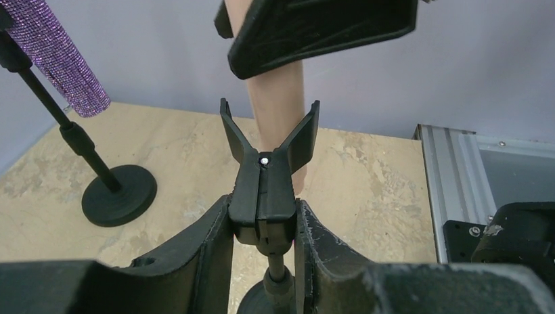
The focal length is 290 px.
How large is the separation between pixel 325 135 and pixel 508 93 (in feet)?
0.966

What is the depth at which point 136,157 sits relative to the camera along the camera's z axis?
1.697ft

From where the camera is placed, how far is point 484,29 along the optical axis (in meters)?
0.390

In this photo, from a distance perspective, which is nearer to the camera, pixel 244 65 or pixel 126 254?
pixel 244 65

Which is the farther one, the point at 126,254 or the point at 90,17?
the point at 90,17

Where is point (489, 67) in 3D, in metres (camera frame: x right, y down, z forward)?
(0.316, -0.134, 0.427)

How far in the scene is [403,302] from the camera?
3.2 cm

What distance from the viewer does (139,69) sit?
0.584 meters

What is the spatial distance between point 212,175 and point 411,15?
15.99 inches

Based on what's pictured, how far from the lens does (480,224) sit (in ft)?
1.294

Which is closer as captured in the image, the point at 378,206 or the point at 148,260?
the point at 148,260

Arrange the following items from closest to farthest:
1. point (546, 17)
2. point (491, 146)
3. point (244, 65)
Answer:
point (244, 65) → point (546, 17) → point (491, 146)

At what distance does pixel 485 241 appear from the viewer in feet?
0.897

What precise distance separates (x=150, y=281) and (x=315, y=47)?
4.73 inches

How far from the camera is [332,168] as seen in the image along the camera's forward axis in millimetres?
485

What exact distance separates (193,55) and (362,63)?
29.9 cm

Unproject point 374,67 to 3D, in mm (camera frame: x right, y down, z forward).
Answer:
(158, -146, 470)

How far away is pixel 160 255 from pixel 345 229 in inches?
14.32

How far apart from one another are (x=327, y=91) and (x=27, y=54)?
41.0 cm

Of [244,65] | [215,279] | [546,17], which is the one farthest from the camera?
[546,17]

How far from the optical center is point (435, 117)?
0.515m

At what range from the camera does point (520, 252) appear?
0.238 metres

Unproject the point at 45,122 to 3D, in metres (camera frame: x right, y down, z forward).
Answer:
(-0.471, -0.070, 0.589)
